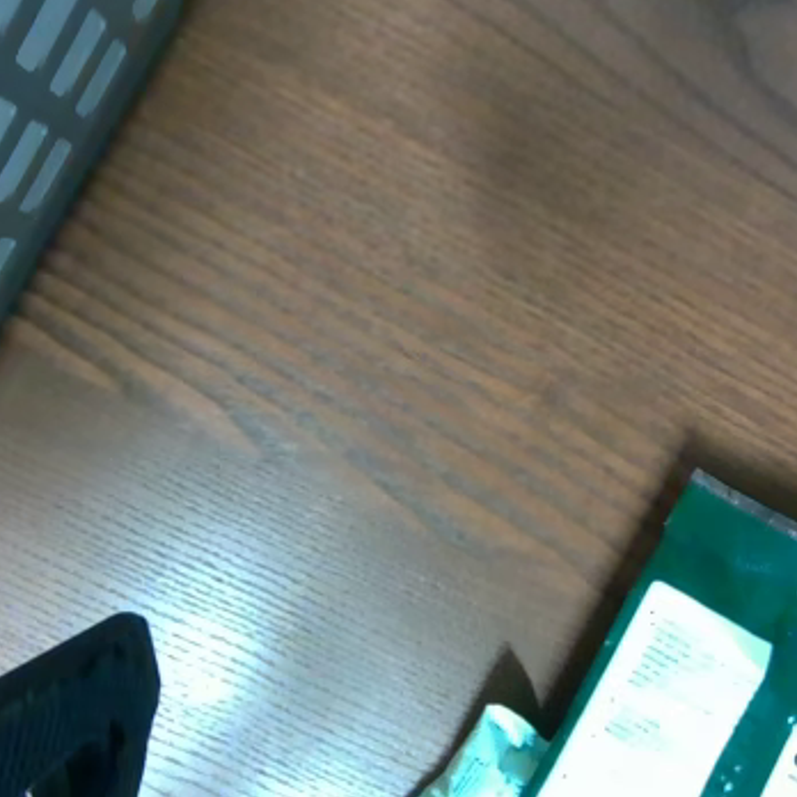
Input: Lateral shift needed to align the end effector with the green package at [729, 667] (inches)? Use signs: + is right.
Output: 3.7
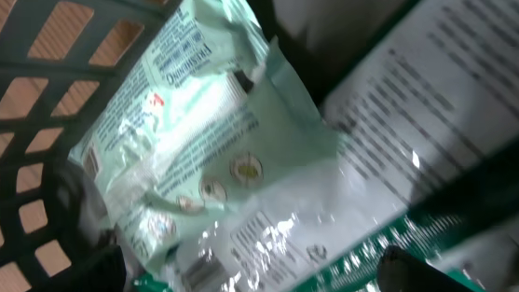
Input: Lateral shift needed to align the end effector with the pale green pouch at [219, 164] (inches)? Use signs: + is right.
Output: -0.4
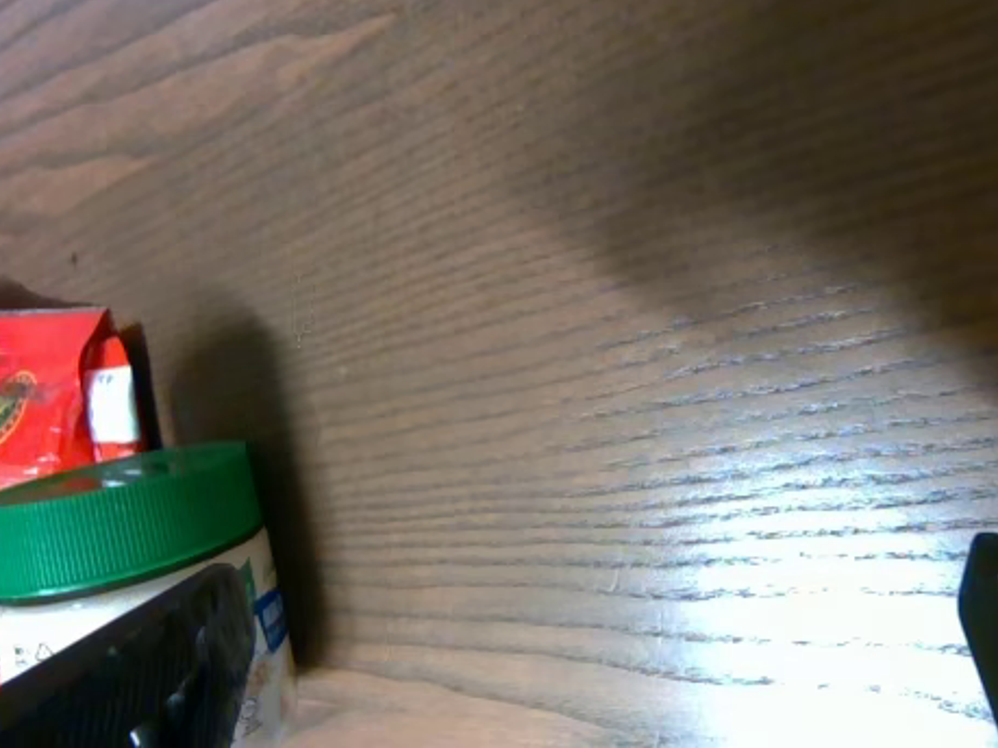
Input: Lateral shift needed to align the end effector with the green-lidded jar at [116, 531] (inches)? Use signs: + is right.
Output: -4.5
